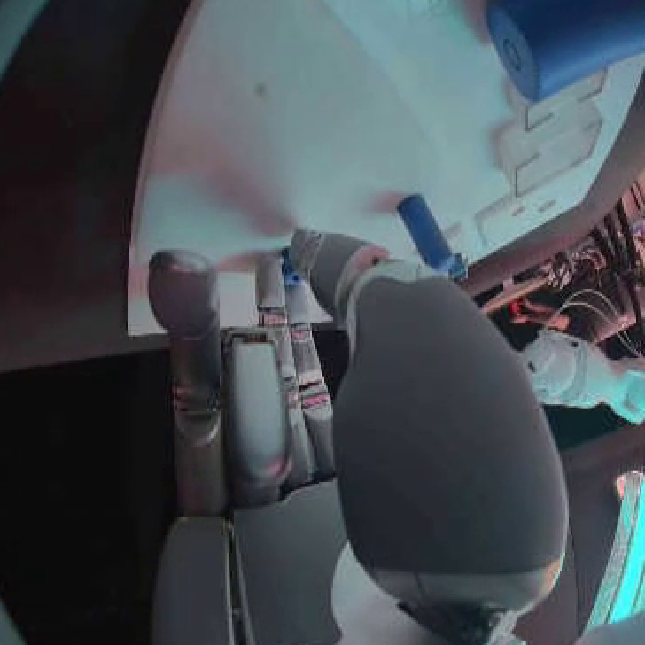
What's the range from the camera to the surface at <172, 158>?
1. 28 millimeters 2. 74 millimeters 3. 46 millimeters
2
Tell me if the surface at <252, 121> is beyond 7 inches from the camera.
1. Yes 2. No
2
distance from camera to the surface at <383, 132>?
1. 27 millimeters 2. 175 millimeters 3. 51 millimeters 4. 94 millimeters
4
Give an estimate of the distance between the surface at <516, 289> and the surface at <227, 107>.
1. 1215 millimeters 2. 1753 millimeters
2
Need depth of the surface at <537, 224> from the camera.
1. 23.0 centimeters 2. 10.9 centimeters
1
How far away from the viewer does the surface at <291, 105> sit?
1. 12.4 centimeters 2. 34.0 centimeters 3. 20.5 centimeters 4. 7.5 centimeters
4
